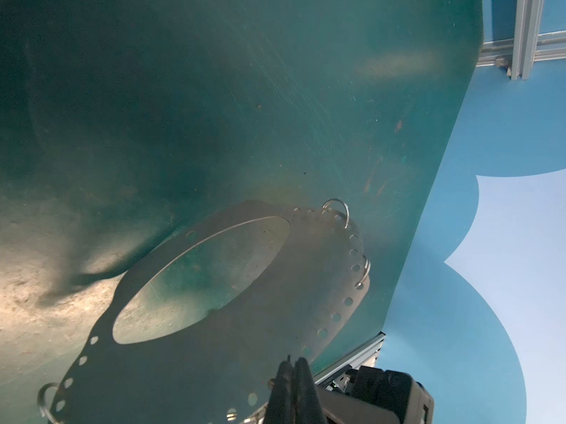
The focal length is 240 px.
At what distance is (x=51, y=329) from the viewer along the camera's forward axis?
135 millimetres

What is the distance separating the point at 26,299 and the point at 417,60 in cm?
47.1

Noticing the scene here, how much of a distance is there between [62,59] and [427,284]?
28.64 inches

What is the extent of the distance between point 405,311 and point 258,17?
27.18 inches

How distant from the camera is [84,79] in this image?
4.94 inches

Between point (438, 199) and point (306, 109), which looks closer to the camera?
point (306, 109)

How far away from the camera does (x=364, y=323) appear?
517 mm

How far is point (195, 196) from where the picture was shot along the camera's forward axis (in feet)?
0.579

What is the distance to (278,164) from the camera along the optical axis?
22.3cm

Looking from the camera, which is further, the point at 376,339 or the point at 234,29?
the point at 376,339

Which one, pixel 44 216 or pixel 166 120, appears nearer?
pixel 44 216

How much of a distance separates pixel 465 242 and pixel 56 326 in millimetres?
726

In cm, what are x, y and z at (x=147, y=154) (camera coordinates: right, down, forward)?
(-8.1, -3.1, 15.0)

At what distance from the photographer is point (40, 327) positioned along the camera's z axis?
132 millimetres

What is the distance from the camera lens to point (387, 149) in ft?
1.200

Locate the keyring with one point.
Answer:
[347,211]

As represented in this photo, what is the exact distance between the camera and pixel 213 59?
0.539ft

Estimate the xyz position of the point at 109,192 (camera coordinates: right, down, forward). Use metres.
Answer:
(-0.099, -0.009, 0.141)
